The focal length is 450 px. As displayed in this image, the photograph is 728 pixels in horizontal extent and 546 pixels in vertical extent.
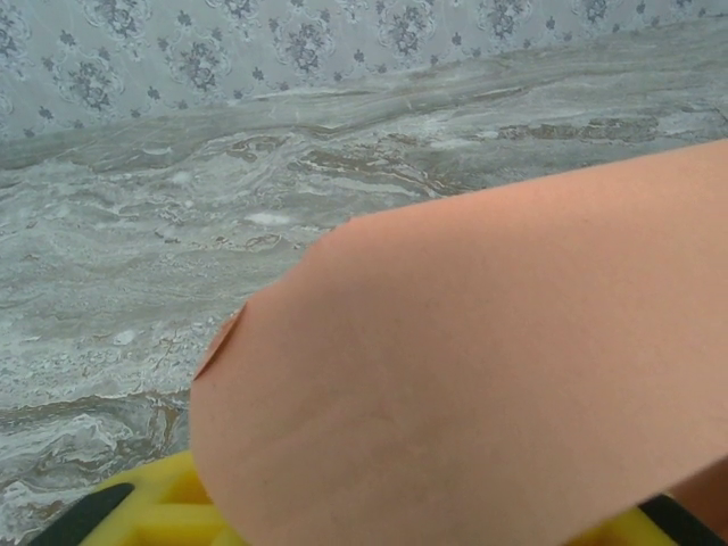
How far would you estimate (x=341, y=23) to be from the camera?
1.578 ft

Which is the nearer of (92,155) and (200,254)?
(200,254)

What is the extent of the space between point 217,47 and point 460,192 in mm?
339

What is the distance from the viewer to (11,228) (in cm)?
32.8

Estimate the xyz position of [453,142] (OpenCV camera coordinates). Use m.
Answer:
(0.066, -0.104, 0.353)

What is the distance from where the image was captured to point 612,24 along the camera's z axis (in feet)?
1.765

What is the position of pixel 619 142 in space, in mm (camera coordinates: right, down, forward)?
(184, -96, 325)

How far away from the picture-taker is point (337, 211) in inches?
11.66

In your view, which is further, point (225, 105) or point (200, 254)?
point (225, 105)

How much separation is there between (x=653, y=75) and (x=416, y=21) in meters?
0.248

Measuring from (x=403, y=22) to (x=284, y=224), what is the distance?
1.091ft

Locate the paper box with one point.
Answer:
[477,364]

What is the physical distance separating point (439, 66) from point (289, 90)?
6.66 inches

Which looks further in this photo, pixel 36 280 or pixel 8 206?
pixel 8 206

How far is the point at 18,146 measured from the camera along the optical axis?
454 millimetres

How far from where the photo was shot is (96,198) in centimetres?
34.8

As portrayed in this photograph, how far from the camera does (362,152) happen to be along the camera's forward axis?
14.03 inches

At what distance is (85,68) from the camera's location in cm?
46.1
